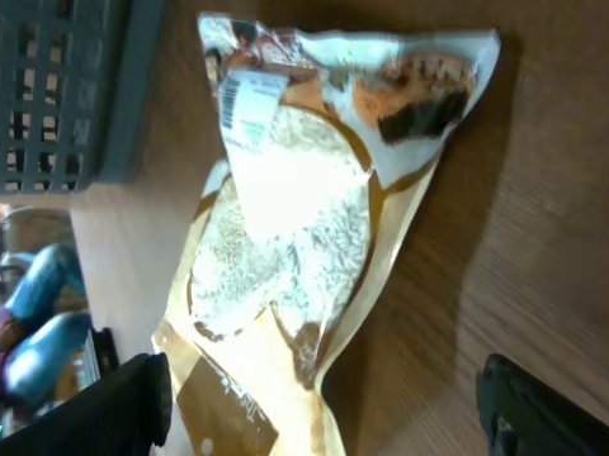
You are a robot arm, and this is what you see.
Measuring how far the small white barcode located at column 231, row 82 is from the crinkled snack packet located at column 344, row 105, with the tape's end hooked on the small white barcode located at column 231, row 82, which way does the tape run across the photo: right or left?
right

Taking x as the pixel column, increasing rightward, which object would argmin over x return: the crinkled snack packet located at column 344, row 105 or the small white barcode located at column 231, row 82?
the small white barcode

